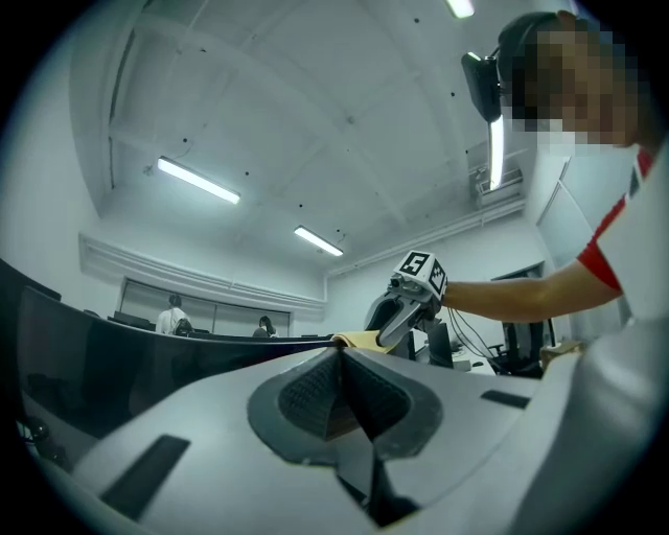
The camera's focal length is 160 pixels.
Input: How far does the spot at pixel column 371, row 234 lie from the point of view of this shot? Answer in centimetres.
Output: Its depth is about 371.1 cm.
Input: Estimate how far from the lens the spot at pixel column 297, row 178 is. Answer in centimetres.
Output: The depth is 228.3 cm.
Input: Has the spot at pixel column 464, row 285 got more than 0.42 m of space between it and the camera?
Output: No
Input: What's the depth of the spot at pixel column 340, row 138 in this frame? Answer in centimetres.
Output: The camera is 175.4 cm from the spot at pixel column 340, row 138.
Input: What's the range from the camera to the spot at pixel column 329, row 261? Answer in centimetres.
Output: That's 463.5 cm.
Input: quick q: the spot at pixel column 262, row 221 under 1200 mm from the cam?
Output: No
